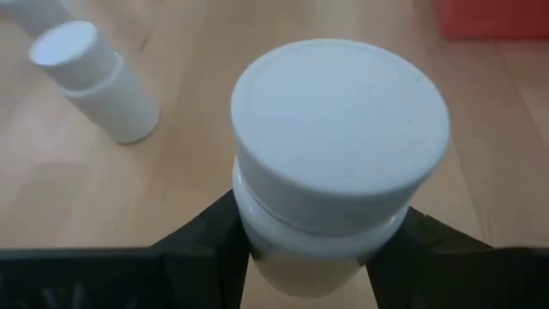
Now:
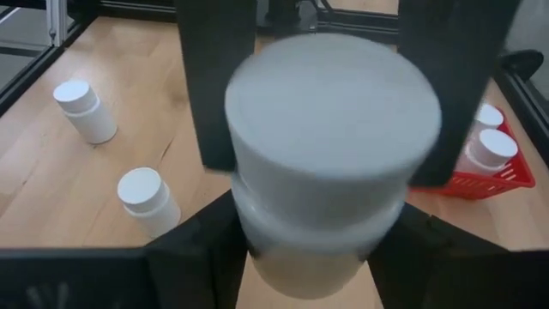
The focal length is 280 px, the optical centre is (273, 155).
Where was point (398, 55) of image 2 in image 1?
moved
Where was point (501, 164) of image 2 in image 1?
out of view
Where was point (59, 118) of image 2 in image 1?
[16, 33]
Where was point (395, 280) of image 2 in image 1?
on the gripper
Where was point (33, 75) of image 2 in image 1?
out of view
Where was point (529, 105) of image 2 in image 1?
out of view
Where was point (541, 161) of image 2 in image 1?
out of view
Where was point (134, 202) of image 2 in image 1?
[54, 63]
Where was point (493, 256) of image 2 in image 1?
on the gripper
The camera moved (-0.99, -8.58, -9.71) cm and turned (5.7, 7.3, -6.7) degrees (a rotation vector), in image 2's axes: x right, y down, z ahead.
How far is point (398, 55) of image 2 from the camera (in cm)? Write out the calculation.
Match in image 1: it moved, so can't triangulate
Depth ≈ 6.1 cm
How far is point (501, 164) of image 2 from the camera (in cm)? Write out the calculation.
Match in image 1: out of view, so can't triangulate
Depth ≈ 28.1 cm
